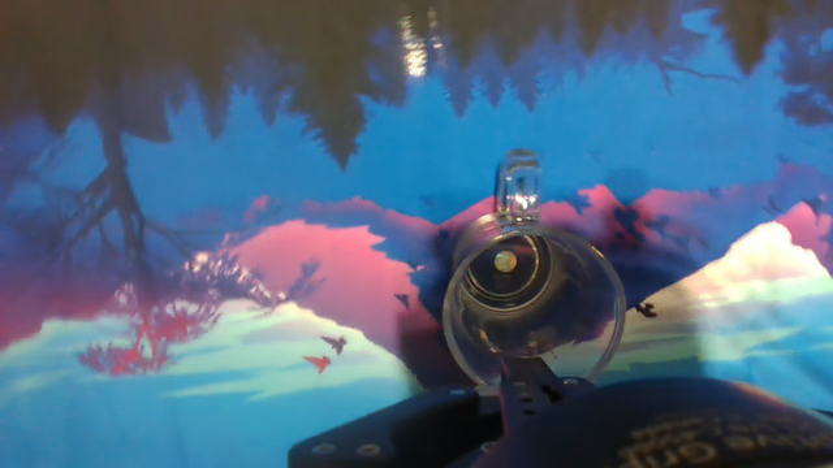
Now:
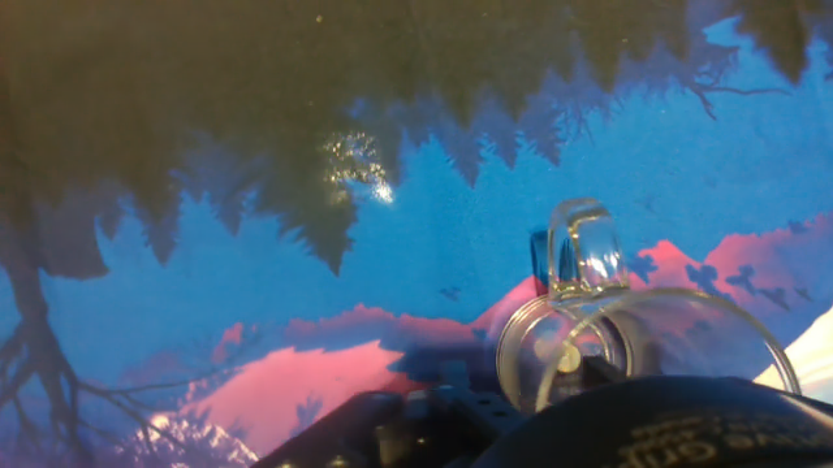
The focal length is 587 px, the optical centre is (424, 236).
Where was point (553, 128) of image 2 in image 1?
[535, 80]
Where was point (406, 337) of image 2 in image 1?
[389, 227]
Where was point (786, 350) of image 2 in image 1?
[679, 281]
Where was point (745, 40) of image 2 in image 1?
[715, 31]
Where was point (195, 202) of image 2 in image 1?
[243, 94]
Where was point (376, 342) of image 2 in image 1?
[366, 227]
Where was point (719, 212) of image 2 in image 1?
[653, 170]
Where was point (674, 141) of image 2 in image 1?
[632, 106]
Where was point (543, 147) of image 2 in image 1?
[523, 94]
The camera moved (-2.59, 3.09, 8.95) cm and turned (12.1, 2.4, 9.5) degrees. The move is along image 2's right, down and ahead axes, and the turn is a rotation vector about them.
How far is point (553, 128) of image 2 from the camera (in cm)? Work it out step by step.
In image 1: (535, 80)
Lens distortion: small
Corrected for the turn = (535, 80) rotated by (-12.1, -2.4, -9.5) degrees = (490, 194)
Disparity in y = 194 - 128 = 66 px
Pixels from centre = 194 - 236 = -42 px
Depth = (focal length * move down - pixels from centre * move ahead) / disparity = (587 * 3.09 - (-42) * 8.95) / 66 = (1813.83 - (-375.9)) / 66 = 2189.73 / 66 = 33.2 cm
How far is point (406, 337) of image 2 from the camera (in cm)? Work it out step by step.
In image 1: (389, 227)
Lens distortion: small
Corrected for the turn = (389, 227) rotated by (-12.1, -2.4, -9.5) degrees = (373, 360)
Disparity in x = 373 - 406 = -33 px
Pixels from centre = 373 - 424 = -51 px
Depth = (focal length * move right - pixels from centre * move ahead) / disparity = (587 * (-2.59) - (-51) * 8.95) / (-33) = (-1520.33 - (-456.45)) / (-33) = -1063.88 / (-33) = 32.2 cm
